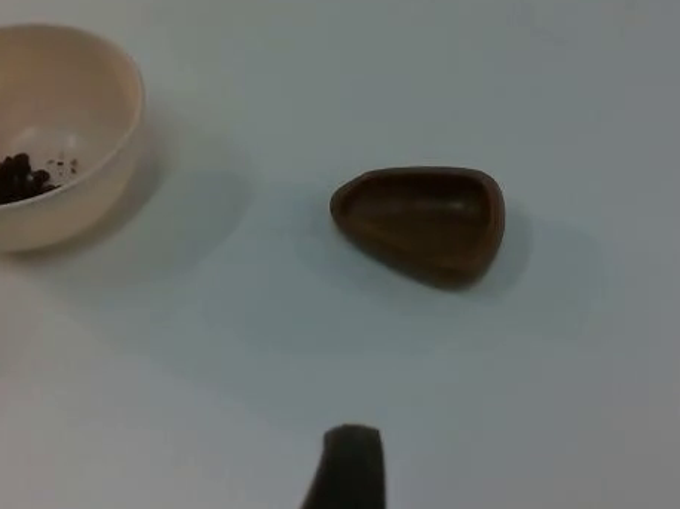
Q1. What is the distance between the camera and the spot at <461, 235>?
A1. 49.0 cm

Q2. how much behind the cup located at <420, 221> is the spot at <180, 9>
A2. 14.2 cm

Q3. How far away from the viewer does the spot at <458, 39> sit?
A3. 61.7 cm

